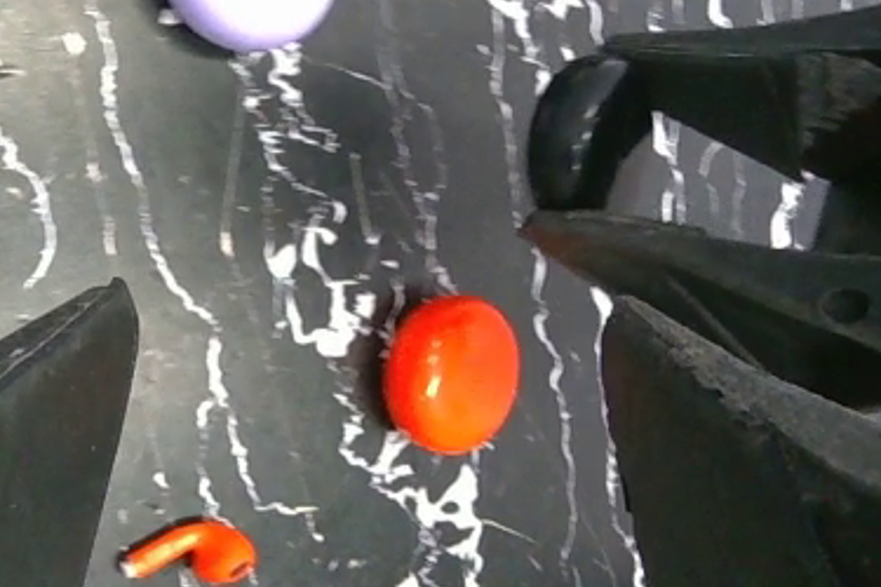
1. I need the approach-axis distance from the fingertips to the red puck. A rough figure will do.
Around 0.06 m forward.
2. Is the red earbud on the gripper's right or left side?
Left, judging by the image.
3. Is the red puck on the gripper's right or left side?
Easy: right.
